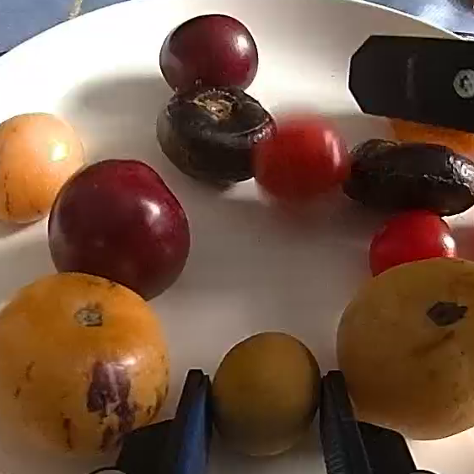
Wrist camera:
Q1. how wide would u say the small red fruit seen at (304,158) is
A1. About 2.9 centimeters

Q2. If I'm looking through this camera, how far away is the small red fruit seen at (304,158)?
A2. About 15.3 centimeters

